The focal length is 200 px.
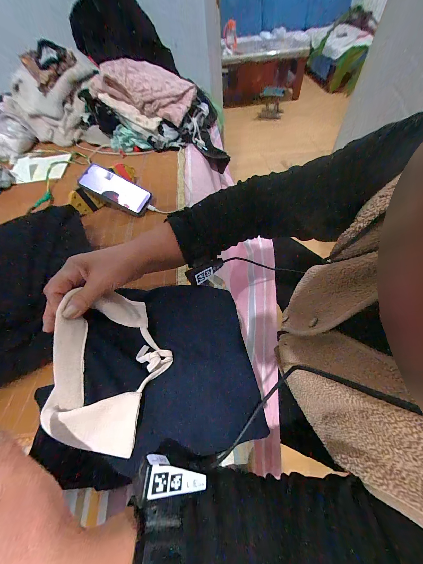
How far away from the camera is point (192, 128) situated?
30.48 inches

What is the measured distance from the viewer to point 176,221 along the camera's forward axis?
1.112 ft

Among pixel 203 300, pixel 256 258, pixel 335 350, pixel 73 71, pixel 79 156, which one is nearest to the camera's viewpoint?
pixel 335 350

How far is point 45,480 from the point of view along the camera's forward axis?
0.547 ft

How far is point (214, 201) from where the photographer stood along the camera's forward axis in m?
0.326

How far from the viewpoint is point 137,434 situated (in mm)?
233

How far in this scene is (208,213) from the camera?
336 millimetres

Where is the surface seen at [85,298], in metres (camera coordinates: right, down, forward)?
(-0.159, 0.023, 0.264)

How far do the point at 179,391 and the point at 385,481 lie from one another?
0.230 m

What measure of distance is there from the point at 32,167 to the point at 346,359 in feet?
3.652

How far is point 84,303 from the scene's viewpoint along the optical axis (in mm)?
263

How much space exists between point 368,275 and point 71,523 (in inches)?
13.65

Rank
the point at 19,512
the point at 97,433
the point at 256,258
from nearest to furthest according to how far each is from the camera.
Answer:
1. the point at 19,512
2. the point at 97,433
3. the point at 256,258

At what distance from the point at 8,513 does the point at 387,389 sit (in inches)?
12.86

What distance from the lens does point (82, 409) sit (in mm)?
238

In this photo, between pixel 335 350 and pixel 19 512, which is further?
pixel 335 350

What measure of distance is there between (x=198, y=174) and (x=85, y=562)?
2.643 feet

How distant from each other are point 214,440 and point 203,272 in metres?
0.247

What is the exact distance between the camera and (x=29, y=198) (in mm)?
691

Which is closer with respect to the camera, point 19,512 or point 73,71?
point 19,512

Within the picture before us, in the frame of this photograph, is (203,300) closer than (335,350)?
No

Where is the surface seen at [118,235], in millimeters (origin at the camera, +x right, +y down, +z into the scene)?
(-227, -111, 516)

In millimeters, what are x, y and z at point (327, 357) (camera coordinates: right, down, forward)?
(159, 105, 267)
